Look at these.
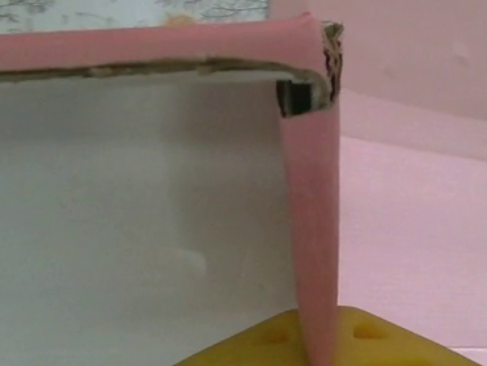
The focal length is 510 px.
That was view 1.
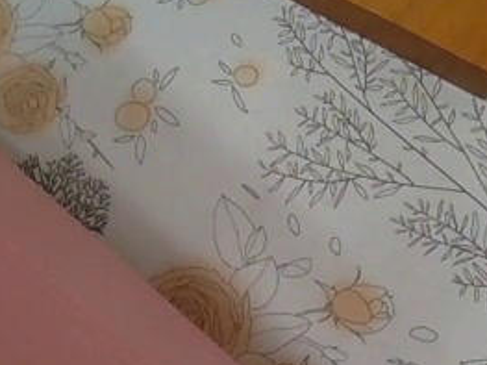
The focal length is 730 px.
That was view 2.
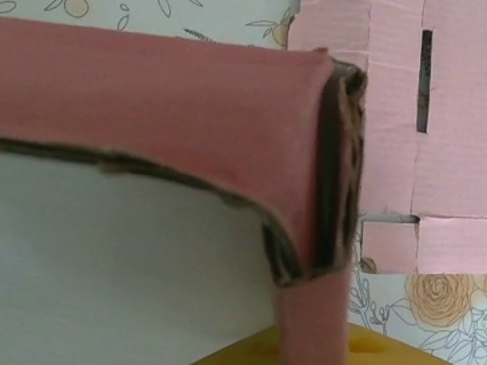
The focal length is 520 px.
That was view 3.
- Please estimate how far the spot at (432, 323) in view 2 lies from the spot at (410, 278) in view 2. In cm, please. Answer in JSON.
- {"result_cm": 1.6}
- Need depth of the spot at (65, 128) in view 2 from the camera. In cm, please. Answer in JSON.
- {"result_cm": 26.8}
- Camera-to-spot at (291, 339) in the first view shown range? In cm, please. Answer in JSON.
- {"result_cm": 8.1}
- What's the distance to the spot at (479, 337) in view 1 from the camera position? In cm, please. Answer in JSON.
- {"result_cm": 34.6}
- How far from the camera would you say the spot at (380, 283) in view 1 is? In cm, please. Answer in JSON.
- {"result_cm": 32.7}
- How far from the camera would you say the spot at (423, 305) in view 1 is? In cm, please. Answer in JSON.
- {"result_cm": 33.4}
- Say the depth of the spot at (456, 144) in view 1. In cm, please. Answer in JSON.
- {"result_cm": 34.7}
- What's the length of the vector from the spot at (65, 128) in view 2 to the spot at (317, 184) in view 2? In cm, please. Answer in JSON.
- {"result_cm": 9.4}
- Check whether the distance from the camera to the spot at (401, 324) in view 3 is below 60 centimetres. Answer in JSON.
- {"result": true}
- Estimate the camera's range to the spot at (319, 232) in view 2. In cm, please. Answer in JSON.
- {"result_cm": 23.5}
